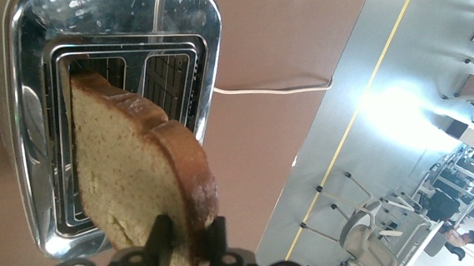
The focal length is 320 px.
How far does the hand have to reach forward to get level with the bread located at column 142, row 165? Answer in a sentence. Ignoring sideways offset, the bread located at column 142, row 165 is ahead of the fingertips along the tool axis by 0.7 centimetres.
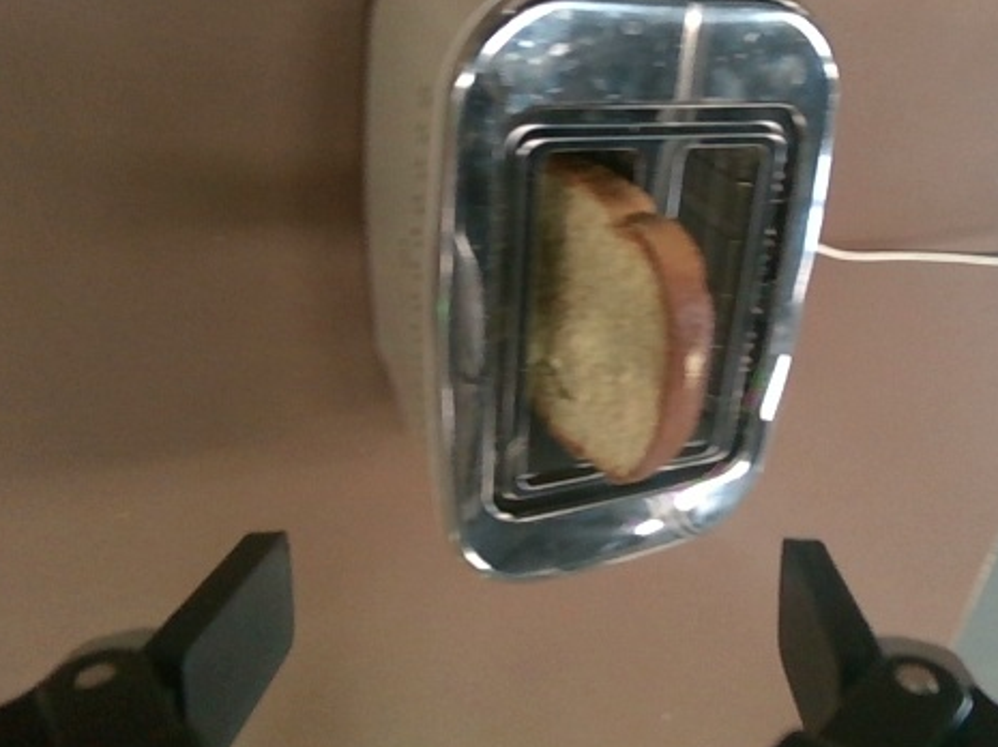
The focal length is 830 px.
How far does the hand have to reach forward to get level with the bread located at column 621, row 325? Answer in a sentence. Ignoring sideways offset, the bread located at column 621, row 325 is ahead of the fingertips along the tool axis by 12.1 centimetres.
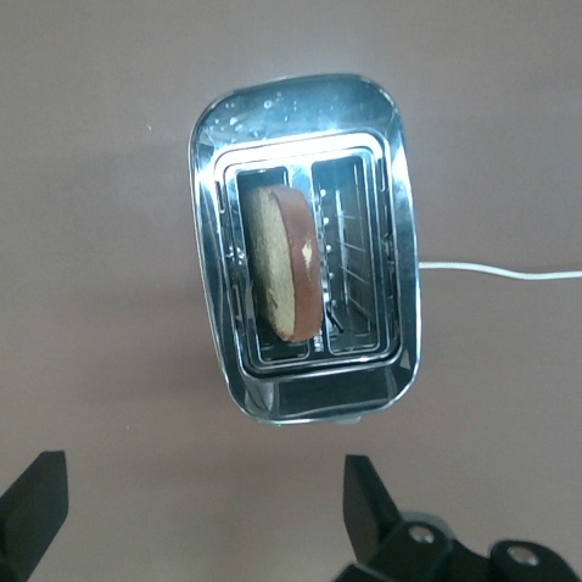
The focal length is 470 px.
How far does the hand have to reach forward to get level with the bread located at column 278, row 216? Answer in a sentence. Ignoring sideways offset, the bread located at column 278, row 216 is ahead of the fingertips along the tool axis by 14.1 centimetres.
